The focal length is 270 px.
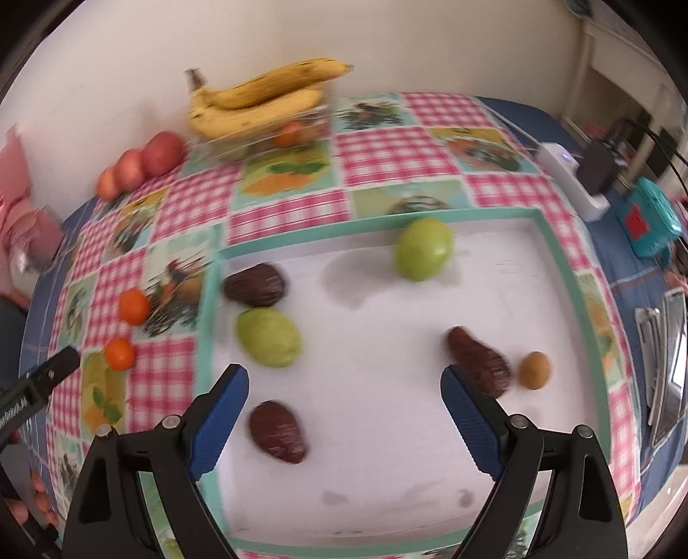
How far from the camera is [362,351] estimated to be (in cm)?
18.2

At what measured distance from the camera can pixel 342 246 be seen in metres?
0.21

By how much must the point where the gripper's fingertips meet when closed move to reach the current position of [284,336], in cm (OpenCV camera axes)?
(-3.8, -1.1, 3.1)

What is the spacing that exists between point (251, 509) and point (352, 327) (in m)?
0.16

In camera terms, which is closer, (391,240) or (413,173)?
(391,240)

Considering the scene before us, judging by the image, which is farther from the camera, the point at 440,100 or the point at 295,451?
the point at 440,100

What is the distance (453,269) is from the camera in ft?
0.66

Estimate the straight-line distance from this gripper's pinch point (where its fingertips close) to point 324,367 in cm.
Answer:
5.5

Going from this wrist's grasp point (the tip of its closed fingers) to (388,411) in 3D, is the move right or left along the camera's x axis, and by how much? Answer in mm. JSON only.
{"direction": "right", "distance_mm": 29}

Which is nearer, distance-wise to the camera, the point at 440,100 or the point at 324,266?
the point at 324,266

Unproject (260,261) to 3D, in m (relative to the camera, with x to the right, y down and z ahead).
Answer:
(-0.071, -0.029, 0.218)

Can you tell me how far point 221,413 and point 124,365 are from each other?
0.21 meters

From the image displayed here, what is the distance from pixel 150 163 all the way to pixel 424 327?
1.494 feet

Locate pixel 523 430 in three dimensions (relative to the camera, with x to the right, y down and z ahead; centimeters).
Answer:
(5.7, 4.2, 6.1)

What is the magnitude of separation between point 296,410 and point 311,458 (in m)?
0.04

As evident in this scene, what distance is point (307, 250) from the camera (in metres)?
0.21

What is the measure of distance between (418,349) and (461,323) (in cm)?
3.9

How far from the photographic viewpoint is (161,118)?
1.035 ft

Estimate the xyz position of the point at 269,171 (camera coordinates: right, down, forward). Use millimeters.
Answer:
(-86, -144, 276)

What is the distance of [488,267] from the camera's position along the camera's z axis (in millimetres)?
196

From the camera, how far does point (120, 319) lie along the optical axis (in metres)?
0.23

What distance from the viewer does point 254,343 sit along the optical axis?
0.16m

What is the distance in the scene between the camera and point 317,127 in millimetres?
275

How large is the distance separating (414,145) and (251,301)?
0.827 ft

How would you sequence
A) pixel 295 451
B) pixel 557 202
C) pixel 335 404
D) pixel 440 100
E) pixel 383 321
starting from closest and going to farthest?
1. pixel 295 451
2. pixel 335 404
3. pixel 383 321
4. pixel 557 202
5. pixel 440 100

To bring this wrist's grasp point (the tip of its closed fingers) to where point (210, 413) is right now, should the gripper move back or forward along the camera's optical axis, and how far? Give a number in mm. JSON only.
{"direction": "back", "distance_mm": 55}

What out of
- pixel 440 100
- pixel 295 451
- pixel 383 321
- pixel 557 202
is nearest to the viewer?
pixel 295 451
